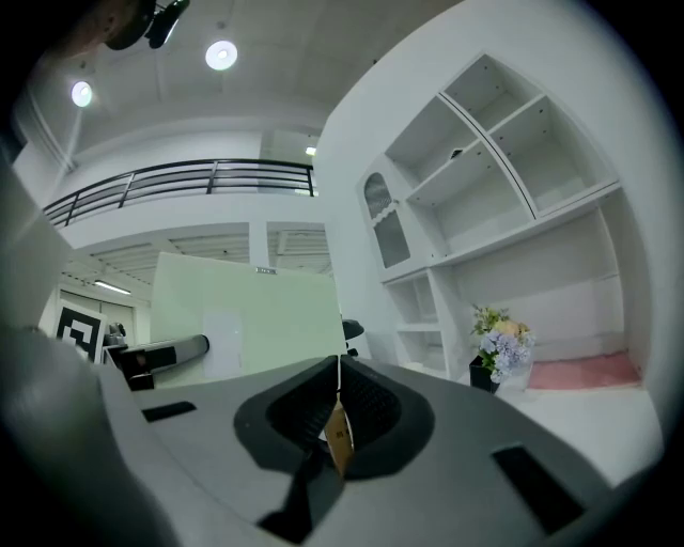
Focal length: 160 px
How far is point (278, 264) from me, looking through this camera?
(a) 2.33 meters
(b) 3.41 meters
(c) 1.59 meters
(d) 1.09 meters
b
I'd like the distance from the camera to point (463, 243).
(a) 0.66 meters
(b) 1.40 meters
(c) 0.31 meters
a
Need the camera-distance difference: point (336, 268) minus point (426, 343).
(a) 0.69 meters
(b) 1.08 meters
b
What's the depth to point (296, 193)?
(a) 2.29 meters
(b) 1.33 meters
a
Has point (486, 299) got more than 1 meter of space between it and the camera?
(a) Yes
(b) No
b
